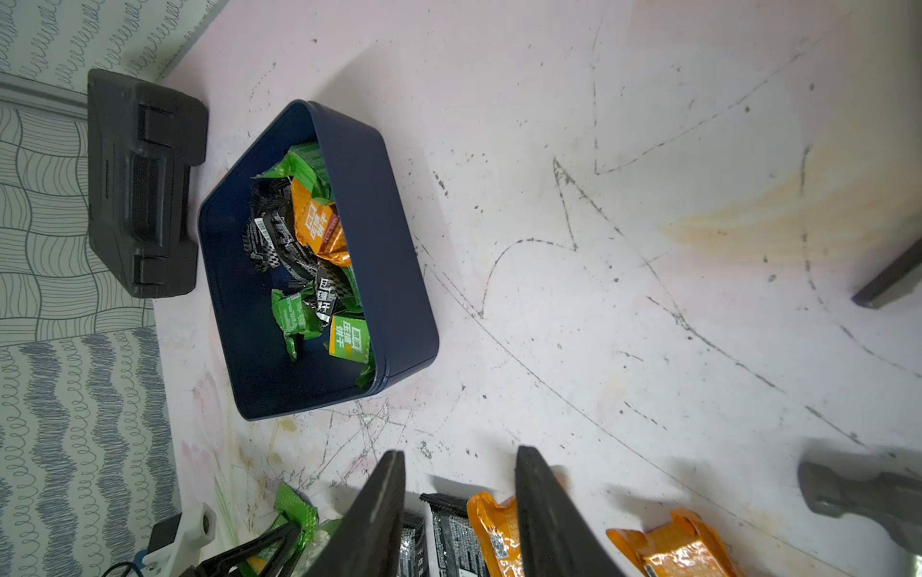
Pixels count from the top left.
Gripper stays still; the green packet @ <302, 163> moves. Left or right in the image to align?
A) right
B) left
Answer: A
In a straight line, is the navy storage box @ <276, 387> more than 20 in from where the gripper's fingertips are?
A) Yes
B) No
Answer: B
On the screen, to get to the navy storage box @ <276, 387>, which vertical direction does the green packet need to take?
A) down
B) up
Answer: A
